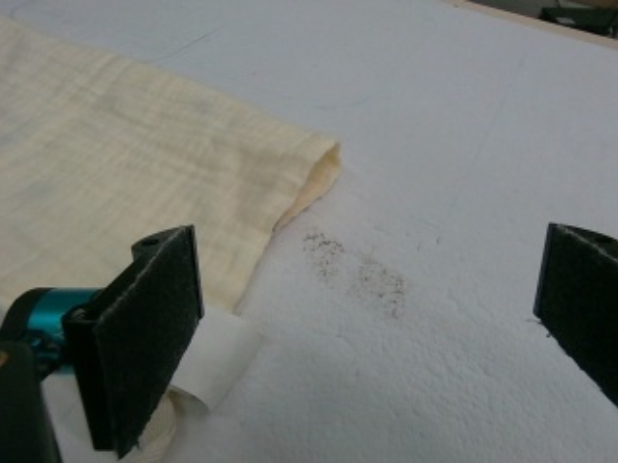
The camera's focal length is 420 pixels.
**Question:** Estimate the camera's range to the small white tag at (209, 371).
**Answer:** 14.2 centimetres.

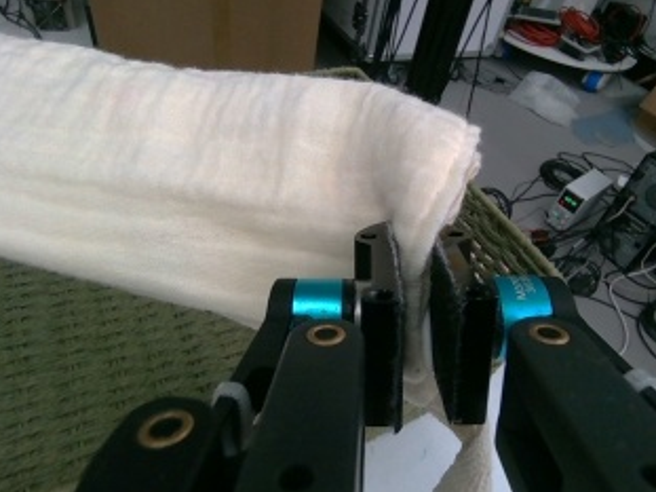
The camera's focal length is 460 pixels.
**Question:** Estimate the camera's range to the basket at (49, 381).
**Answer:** 29.3 centimetres.

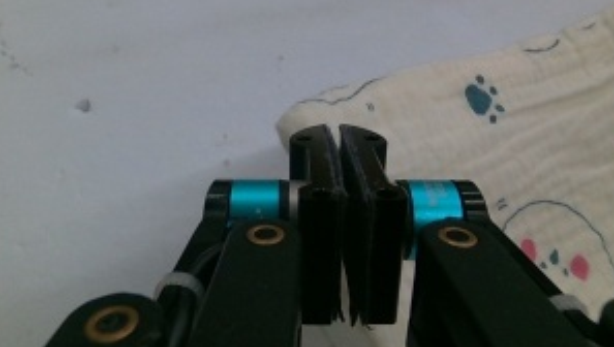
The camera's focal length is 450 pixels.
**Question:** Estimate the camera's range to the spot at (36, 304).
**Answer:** 12.6 centimetres.

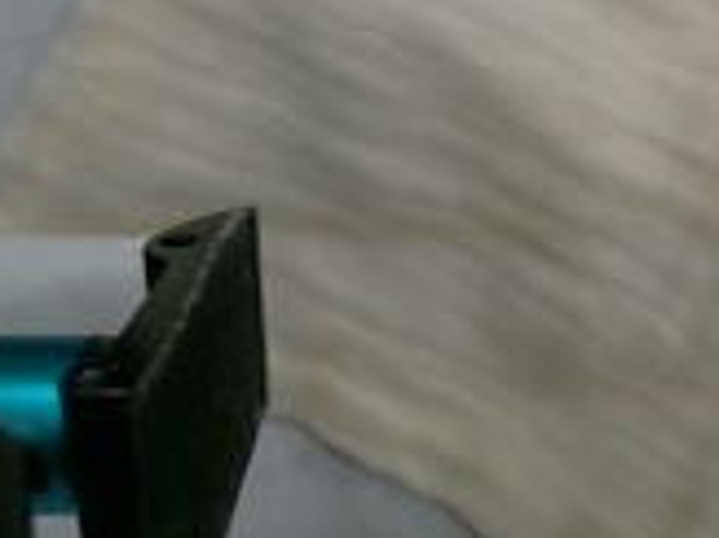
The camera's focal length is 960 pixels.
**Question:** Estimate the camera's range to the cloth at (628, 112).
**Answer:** 17.8 centimetres.

